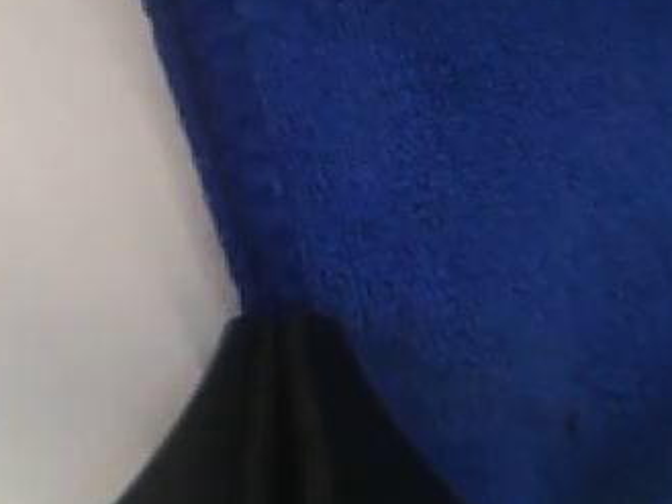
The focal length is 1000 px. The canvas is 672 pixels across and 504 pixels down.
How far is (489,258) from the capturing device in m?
0.125

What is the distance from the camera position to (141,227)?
0.384ft

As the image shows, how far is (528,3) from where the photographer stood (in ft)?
0.385

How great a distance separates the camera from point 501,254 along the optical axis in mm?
125

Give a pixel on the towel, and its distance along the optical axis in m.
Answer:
(536,47), 0.119 m

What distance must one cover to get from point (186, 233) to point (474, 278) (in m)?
0.035

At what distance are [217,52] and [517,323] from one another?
1.97 inches

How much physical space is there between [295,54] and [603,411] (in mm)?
60

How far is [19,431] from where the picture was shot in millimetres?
118

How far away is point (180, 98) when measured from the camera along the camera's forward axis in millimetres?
114

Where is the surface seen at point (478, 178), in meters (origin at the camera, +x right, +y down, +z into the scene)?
(0.017, -0.009, 0.122)

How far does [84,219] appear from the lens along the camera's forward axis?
11.5 cm

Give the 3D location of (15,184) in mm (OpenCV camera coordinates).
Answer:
(-37, -8, 113)

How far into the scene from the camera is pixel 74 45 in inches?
4.38

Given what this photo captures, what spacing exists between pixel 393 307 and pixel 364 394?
26mm
